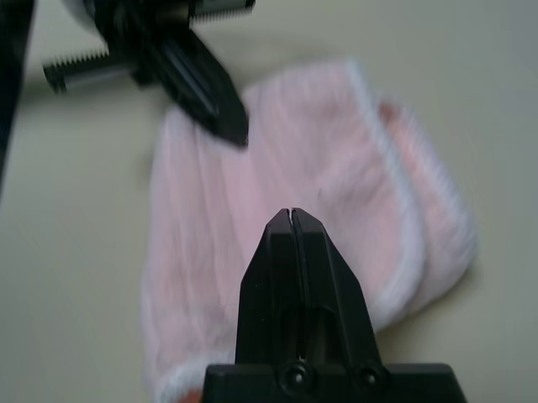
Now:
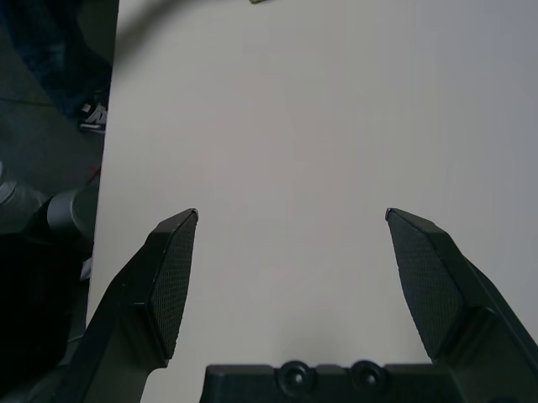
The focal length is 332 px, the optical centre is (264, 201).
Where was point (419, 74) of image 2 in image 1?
[427, 38]
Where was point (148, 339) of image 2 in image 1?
on the gripper
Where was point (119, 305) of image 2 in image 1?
on the gripper
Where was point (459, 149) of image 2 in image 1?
[504, 124]
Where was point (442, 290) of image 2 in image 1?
on the gripper
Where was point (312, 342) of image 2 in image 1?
out of view
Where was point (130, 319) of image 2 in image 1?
on the gripper
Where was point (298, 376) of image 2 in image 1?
on the gripper
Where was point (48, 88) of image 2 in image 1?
out of view
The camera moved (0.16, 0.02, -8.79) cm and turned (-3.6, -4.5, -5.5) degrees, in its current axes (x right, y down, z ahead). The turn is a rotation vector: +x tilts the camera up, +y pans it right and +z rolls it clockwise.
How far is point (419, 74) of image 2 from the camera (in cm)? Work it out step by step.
In image 1: (427, 38)
Lens distortion: small
With the camera's turn undone = (427, 38) rotated by (3.6, 4.5, 5.5) degrees = (484, 22)
Disparity in x = 484 − 419 = 65 px
Pixels from centre = 484 − 264 = 220 px
Depth = (focal length × move right − pixels from centre × move ahead) / disparity = (332 × 0.16 − 220 × (-8.79)) / 65 = (53.12 − (-1933.8)) / 65 = 1986.92 / 65 = 30.6 cm
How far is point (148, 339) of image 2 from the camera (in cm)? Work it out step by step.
In image 1: it moves with the camera, so can't triangulate
Estimated depth ≈ 8.6 cm
